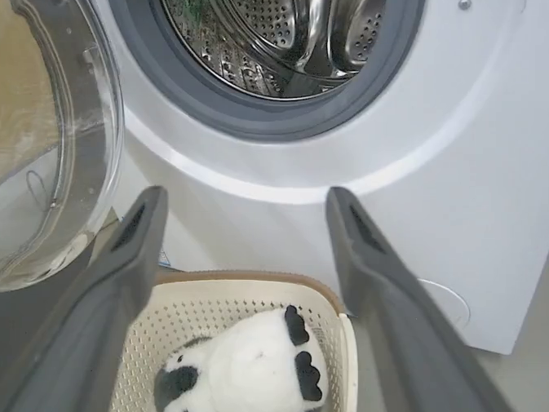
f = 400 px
Query: Compared with the surface at [458, 197], is the surface at [460, 72] farther from the camera? True or false?
Result: False.
Query: Okay, the surface at [296, 39] versus the surface at [259, 143]: which one's closer to the camera?
Result: The surface at [259, 143].
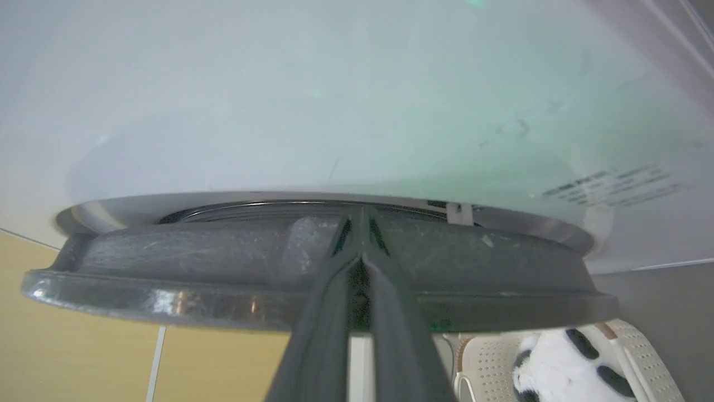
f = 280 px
Query: Compared with the surface at [478, 346], is the surface at [572, 374] farther from the camera? True or false?
Result: False.
Query: Okay, the surface at [464, 352] versus the surface at [536, 385]: which one's closer to the camera?
Result: The surface at [536, 385].
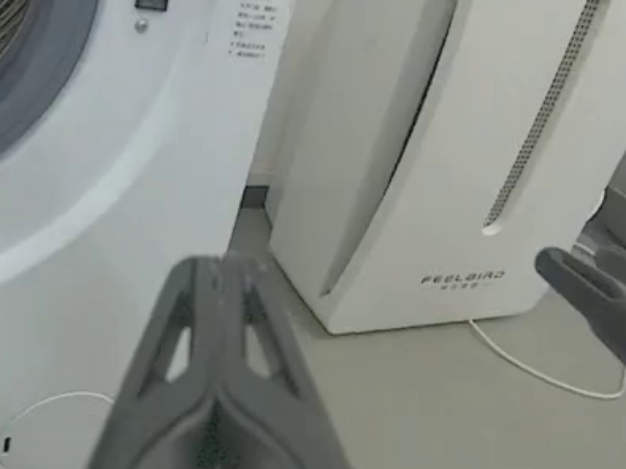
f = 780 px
Query: Compared with the surface at [422, 37], is the surface at [442, 311] farther from the camera? True or false?
Result: True.
Query: Okay, the surface at [341, 371] versus the surface at [525, 22]: which one's closer to the camera?
Result: The surface at [525, 22].
